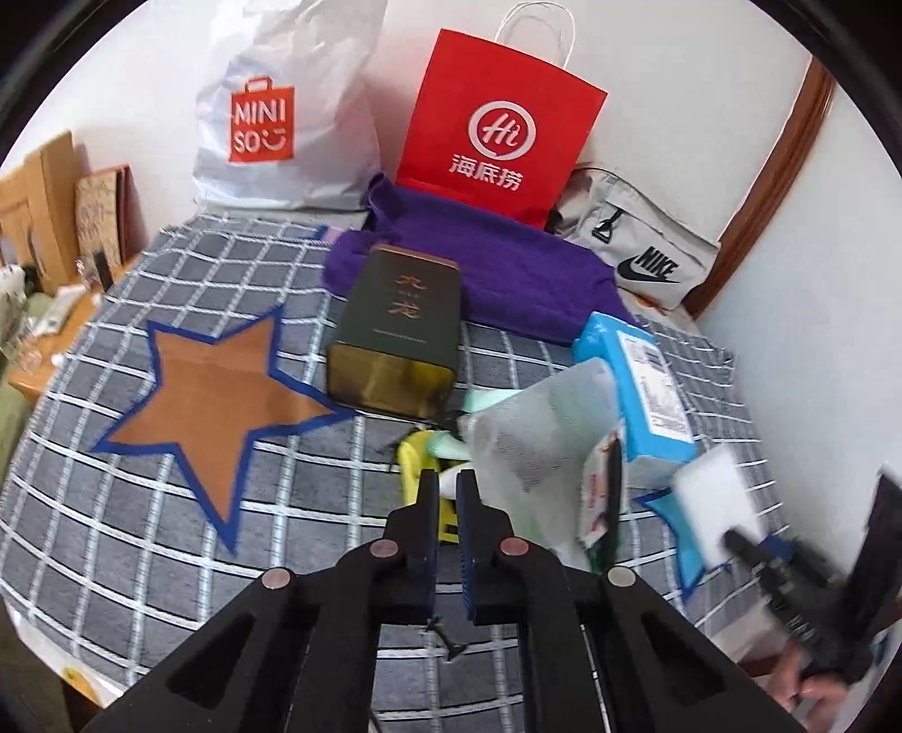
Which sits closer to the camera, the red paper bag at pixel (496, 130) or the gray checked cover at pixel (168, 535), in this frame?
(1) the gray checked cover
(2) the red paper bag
(1) the gray checked cover
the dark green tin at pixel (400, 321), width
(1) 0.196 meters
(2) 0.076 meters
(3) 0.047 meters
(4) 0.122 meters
(2) 0.076 meters
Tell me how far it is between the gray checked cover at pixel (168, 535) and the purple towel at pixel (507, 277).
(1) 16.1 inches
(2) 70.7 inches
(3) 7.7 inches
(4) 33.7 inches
(1) 16.1 inches
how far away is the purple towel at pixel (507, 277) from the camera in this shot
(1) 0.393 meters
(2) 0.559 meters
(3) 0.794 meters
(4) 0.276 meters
(1) 0.393 meters
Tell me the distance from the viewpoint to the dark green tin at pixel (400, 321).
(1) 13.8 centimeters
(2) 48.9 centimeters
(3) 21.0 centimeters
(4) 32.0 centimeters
(3) 21.0 centimeters
